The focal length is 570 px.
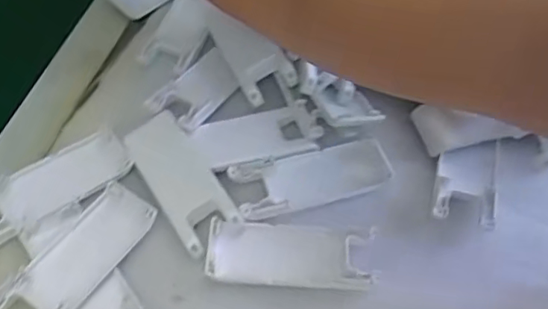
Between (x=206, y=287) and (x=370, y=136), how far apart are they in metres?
0.149

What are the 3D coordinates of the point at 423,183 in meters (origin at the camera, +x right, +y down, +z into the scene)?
(0.098, 0.019, 0.379)

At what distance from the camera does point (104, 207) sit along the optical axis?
353 mm

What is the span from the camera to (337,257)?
1.158ft

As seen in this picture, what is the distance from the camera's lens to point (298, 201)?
375 millimetres

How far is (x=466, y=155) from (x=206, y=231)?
18.4cm

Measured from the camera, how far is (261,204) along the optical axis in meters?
0.363

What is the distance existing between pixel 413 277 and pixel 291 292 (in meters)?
0.074

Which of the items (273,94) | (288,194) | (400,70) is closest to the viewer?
(400,70)

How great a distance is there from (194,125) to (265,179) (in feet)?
0.197

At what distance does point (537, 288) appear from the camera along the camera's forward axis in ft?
1.140

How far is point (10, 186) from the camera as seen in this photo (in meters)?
0.358

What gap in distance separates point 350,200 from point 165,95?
145mm

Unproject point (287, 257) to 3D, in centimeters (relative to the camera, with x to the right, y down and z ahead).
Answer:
(0.8, 6.3, 35.2)

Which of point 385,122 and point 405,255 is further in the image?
point 385,122

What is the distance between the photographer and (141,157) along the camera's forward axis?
0.376 metres

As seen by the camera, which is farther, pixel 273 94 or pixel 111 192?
pixel 273 94

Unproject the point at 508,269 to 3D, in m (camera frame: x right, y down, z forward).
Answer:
(0.144, 0.070, 0.357)

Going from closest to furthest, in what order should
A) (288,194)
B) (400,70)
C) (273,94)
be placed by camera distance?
(400,70) → (288,194) → (273,94)

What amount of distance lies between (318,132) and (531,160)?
0.145m

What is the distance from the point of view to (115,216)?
1.149ft

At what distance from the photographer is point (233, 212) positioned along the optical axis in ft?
1.155
